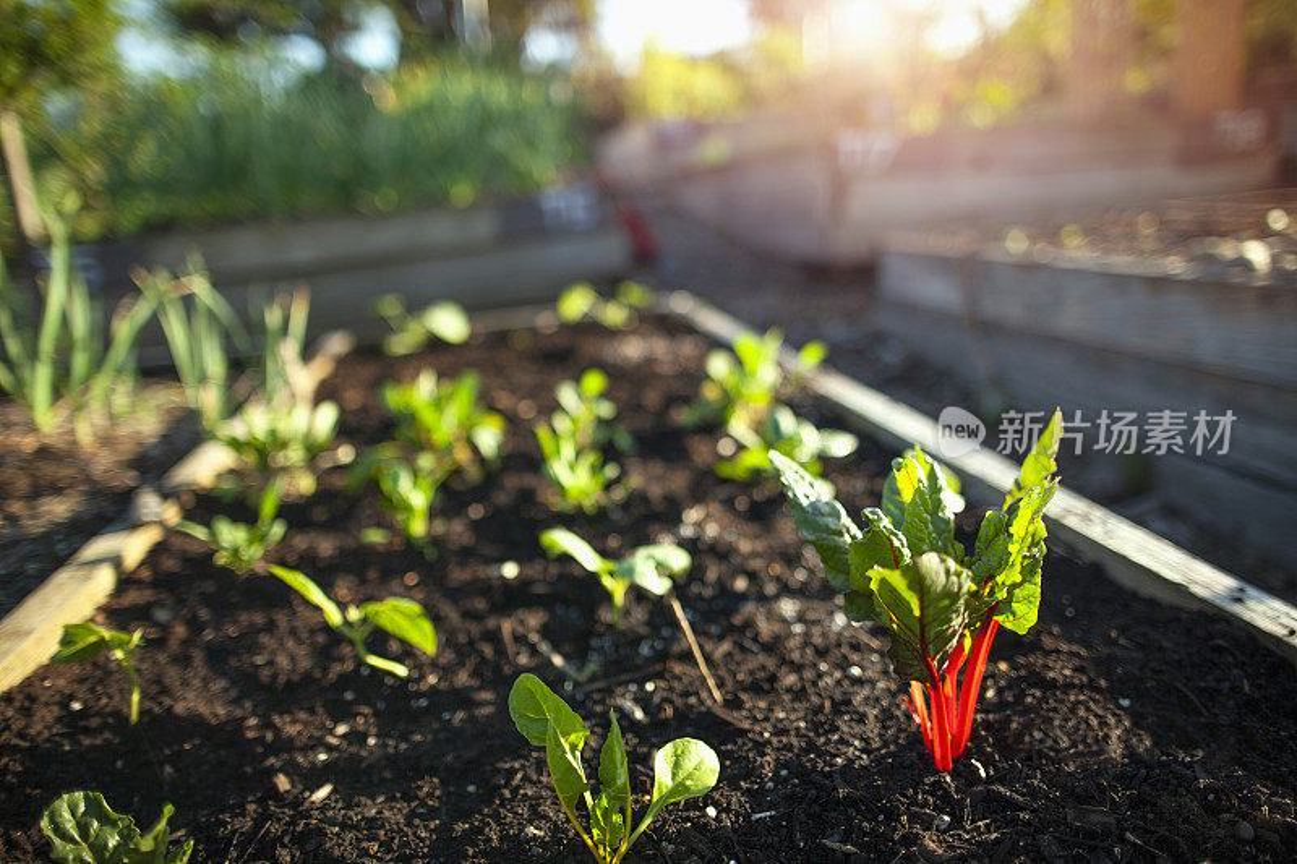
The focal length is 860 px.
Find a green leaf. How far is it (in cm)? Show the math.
Position in the image: (819, 519)
Endpoints: (774, 451), (850, 589)
Size in the image = √((850 − 774)² + (589 − 451)²) = 158 px
True size ≈ 8.5 cm
Distance from the camera = focal length × true size ÷ size in the image = 860 × 8.5 ÷ 158 = 46.3 cm
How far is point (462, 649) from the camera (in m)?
0.65
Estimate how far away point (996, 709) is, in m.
0.54
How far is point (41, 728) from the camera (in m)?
0.56
